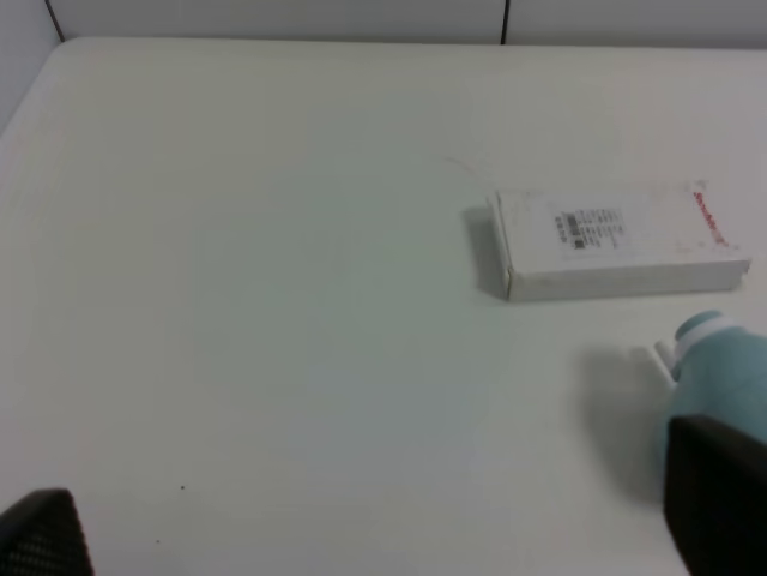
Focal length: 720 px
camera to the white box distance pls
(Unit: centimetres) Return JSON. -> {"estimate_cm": 45.5}
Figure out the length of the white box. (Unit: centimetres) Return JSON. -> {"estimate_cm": 14.3}
